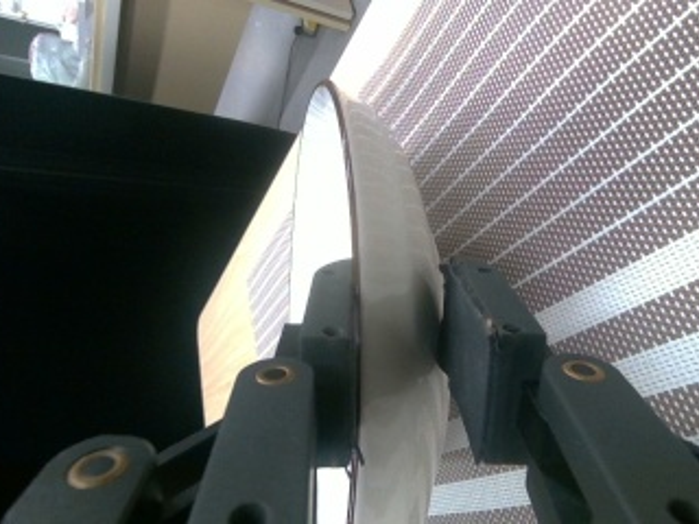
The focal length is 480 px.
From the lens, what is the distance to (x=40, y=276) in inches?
49.57

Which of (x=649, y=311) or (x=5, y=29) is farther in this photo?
(x=5, y=29)

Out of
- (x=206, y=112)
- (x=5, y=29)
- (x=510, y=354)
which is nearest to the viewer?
(x=510, y=354)

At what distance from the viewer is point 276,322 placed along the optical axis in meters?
0.376

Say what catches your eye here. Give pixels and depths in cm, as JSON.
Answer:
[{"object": "bowl", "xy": [378, 219], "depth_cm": 9.6}]

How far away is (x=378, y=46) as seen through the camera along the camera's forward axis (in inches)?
9.80

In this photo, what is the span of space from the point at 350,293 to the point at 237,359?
0.400 m

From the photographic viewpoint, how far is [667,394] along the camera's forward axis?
0.403 ft

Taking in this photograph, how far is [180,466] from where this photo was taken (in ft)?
0.209

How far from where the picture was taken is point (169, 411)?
134.1cm

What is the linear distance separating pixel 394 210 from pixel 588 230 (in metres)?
0.075

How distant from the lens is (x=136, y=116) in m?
1.351

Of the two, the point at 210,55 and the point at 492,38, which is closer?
the point at 492,38

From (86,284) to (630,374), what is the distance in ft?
4.673

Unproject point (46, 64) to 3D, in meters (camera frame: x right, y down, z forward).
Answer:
(-1.078, -0.706, 1.702)

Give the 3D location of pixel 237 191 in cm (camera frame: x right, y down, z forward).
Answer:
(-35.5, -22.5, 150.8)

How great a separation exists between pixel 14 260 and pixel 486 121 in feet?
4.595

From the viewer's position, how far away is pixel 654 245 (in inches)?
4.97
